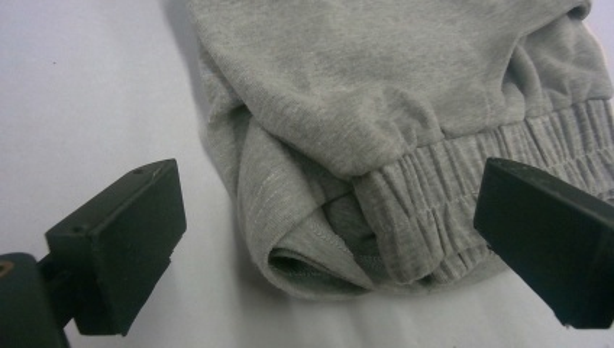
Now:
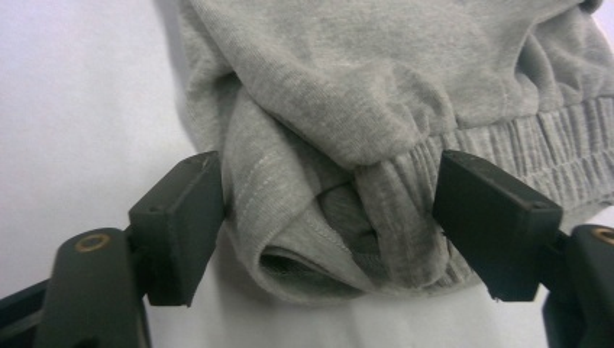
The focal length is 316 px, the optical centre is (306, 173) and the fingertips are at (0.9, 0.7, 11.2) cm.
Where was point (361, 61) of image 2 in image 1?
[356, 85]
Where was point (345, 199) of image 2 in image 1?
[348, 208]
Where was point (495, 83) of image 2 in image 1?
[480, 95]
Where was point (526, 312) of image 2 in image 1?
[532, 309]
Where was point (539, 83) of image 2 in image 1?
[526, 91]
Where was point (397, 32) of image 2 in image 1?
[388, 57]
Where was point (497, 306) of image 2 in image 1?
[504, 304]
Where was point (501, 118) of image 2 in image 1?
[486, 126]
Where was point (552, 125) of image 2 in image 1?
[541, 129]
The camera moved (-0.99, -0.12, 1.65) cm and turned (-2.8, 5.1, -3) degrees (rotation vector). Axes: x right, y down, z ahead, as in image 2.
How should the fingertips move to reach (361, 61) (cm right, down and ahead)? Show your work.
In image 1: (356, 85)
Lens distortion: small
Without the rotation = (356, 85) rotated by (2.8, -5.1, 3) degrees = (333, 71)
Shift in x = 333 - 361 = -28 px
Pixels from centre = 333 - 306 = 27 px
Depth = (focal length * move right - pixels from centre * move ahead) / shift = (316 * (-0.99) - 27 * 1.65) / (-28) = (-312.84 - 44.55) / (-28) = -357.39 / (-28) = 12.8 cm
Right of the camera = (x - centre x) * depth / focal length = (361 - 306) * 12.8 / 316 = 2.2 cm
Down from the camera = (y - centre y) * depth / focal length = (61 - 173) * 12.8 / 316 = -4.5 cm
Offset = (right, down, depth) - fingertips = (2.2, -4.5, 12.8) - (0.9, 0.7, 11.2) = (1.3, -5.2, 1.6) cm
Between the fingers? no
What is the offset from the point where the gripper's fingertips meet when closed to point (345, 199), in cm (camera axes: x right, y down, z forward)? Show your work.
In image 1: (348, 208)
Lens distortion: small
Without the rotation = (348, 208) rotated by (2.8, -5.1, 3) degrees = (318, 194)
Shift in x = 318 - 345 = -27 px
Pixels from centre = 318 - 306 = 12 px
Depth = (focal length * move right - pixels from centre * move ahead) / shift = (316 * (-0.99) - 12 * 1.65) / (-27) = (-312.84 - 19.8) / (-27) = -332.64 / (-27) = 12.3 cm
Right of the camera = (x - centre x) * depth / focal length = (345 - 306) * 12.3 / 316 = 1.5 cm
Down from the camera = (y - centre y) * depth / focal length = (199 - 173) * 12.3 / 316 = 1.0 cm
Offset = (right, down, depth) - fingertips = (1.5, 1.0, 12.3) - (0.9, 0.7, 11.2) = (0.6, 0.3, 1.1) cm
Between the fingers? maybe
